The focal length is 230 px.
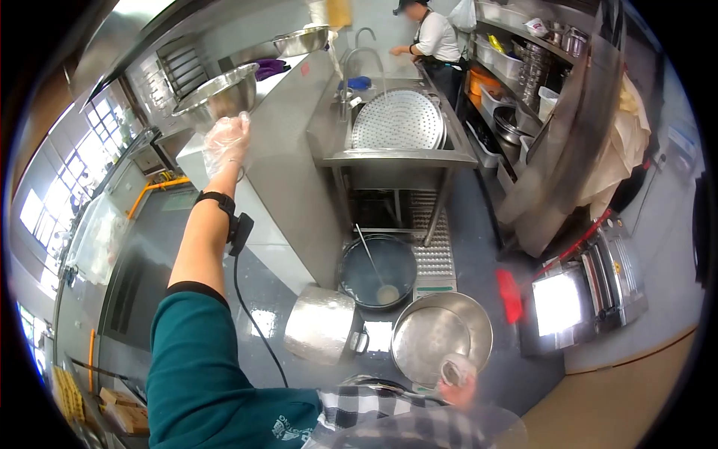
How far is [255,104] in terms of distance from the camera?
462mm

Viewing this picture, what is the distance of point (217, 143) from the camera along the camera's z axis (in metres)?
0.351

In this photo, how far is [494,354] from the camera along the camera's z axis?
131.1cm

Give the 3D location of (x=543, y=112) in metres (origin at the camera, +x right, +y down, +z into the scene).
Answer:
(0.853, -0.544, 0.706)

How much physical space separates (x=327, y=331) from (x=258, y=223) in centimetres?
56.8

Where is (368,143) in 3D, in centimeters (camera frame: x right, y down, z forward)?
(4.4, -45.1, 114.3)

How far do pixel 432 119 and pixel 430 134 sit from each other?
0.076m

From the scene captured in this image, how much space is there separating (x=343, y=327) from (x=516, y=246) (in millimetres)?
1022

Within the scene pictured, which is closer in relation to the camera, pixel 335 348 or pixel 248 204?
pixel 335 348

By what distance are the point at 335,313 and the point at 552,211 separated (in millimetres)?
1043

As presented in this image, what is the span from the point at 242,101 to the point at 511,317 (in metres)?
1.718

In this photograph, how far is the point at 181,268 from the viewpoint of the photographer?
193mm

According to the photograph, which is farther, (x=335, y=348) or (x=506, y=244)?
(x=506, y=244)

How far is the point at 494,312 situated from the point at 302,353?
1.316 meters

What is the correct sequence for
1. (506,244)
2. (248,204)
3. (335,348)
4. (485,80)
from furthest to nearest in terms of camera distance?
(485,80) > (506,244) > (248,204) > (335,348)

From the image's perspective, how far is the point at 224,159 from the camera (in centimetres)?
35.3

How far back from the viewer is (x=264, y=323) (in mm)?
1263

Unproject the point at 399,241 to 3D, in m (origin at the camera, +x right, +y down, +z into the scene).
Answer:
(0.264, 0.079, 1.502)

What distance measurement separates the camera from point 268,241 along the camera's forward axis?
995 millimetres

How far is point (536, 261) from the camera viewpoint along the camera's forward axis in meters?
1.055

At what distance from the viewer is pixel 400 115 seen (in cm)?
108.5

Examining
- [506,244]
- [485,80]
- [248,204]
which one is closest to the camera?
[248,204]
